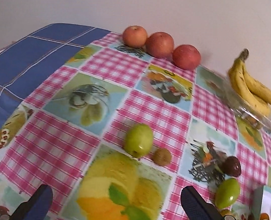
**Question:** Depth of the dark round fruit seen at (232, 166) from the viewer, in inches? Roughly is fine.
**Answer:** approx. 8 inches

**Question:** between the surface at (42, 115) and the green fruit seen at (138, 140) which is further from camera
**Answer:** the surface at (42, 115)

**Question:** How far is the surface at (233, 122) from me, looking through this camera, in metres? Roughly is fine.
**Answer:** approx. 0.31 metres

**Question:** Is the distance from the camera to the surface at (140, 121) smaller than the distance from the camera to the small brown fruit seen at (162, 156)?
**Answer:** no

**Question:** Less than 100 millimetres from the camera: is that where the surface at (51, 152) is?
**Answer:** no

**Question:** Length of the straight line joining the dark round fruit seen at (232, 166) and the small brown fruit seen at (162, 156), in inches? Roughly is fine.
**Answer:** approx. 5 inches

